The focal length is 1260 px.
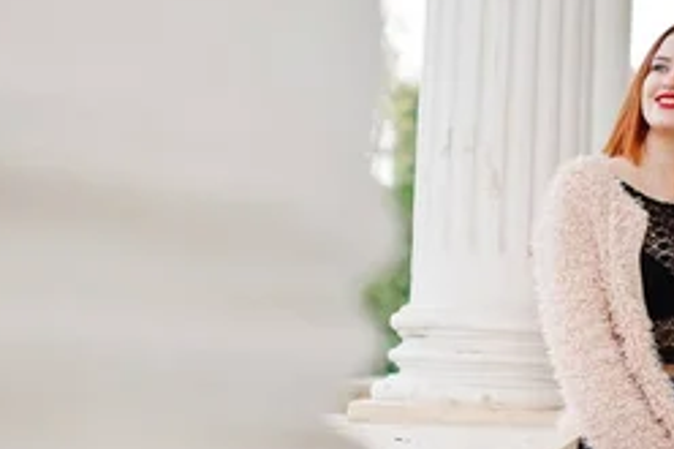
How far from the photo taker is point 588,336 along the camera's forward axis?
2330 millimetres

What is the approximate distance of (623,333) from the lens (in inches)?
92.2

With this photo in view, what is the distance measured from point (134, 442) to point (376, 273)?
215mm

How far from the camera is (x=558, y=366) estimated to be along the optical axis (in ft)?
7.80

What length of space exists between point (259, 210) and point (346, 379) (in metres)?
0.12

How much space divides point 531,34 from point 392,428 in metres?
1.28

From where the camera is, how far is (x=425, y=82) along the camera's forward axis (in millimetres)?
3605

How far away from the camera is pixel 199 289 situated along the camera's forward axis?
25.9 inches

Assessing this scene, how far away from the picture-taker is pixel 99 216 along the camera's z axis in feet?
2.09

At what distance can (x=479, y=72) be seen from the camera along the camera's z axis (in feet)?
11.4

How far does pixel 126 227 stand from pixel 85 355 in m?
0.07

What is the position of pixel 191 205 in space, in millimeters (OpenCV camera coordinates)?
(-72, -9, 656)

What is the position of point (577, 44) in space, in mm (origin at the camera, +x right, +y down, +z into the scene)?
(677, -507, 3541)

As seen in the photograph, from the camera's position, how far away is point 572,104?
3.51m

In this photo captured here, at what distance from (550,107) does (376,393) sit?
36.3 inches

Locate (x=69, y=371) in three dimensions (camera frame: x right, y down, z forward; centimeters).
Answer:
(-13, 7, 62)

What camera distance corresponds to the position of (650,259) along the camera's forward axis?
7.93 feet

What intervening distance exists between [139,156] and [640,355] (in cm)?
182
